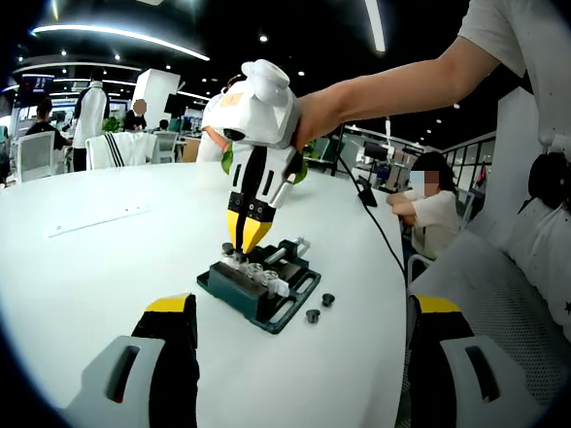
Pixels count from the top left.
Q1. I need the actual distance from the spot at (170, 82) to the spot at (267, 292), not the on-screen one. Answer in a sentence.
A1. Going straight from the spot at (170, 82) to the spot at (267, 292) covers 657 cm.

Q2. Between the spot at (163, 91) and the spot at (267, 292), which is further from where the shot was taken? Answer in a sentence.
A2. Measured from the camera, the farther of the spot at (267, 292) and the spot at (163, 91) is the spot at (163, 91).

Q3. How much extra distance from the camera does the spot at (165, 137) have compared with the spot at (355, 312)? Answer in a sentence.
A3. Seen from the camera, the spot at (165, 137) lies further off than the spot at (355, 312) by about 228 cm.

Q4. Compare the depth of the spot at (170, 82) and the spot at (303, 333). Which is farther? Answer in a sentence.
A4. Of the spot at (170, 82) and the spot at (303, 333), the one farther from the camera is the spot at (170, 82).

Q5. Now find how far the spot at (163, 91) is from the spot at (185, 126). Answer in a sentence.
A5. The spot at (185, 126) and the spot at (163, 91) are 137 cm apart.

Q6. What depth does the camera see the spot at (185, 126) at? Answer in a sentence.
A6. The spot at (185, 126) lies at roughly 488 cm from the camera.

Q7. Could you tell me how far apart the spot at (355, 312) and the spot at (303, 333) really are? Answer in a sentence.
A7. A string stretched from the spot at (355, 312) to the spot at (303, 333) would measure 9 cm.

